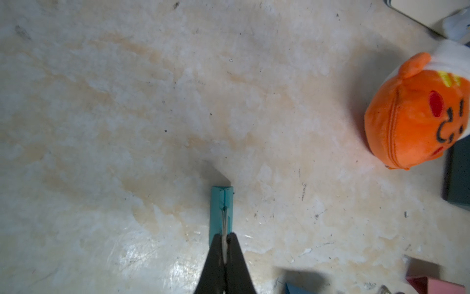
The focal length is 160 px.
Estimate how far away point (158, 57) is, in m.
0.16
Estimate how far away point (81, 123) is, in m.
0.14
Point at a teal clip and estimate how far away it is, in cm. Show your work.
Location: (221, 209)
Edges: (209, 215), (233, 216)
Span in pixels = √((233 − 209)² + (216 − 215)²) = 24 px
Actual span ≈ 2.1 cm
Distance from the camera = focal length × actual span ÷ span in pixels = 160 × 2.1 ÷ 24 = 14.0 cm
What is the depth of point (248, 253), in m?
0.15
